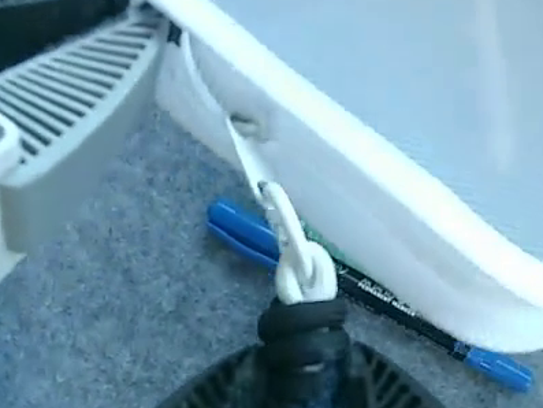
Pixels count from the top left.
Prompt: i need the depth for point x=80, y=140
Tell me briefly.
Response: In this image, the depth of point x=80, y=140 is roughly 11.3 centimeters.

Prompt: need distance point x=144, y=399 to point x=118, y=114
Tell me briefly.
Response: The estimated distance from point x=118, y=114 to point x=144, y=399 is 15.0 centimeters.

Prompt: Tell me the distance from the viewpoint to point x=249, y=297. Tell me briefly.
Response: Seen from the camera, point x=249, y=297 lies at a depth of 24.7 centimeters.

